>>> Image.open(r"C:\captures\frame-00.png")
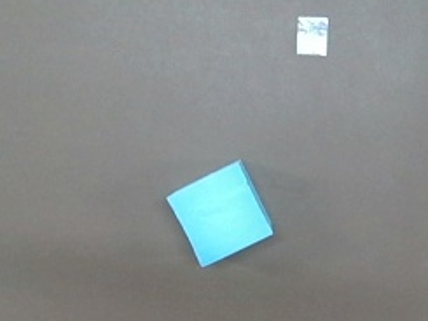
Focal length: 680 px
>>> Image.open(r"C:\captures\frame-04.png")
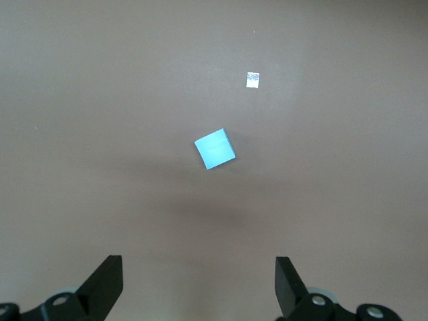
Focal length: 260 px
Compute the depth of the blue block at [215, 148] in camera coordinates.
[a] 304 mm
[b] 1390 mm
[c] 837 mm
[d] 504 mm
d
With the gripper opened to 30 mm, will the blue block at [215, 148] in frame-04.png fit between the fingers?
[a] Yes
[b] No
b
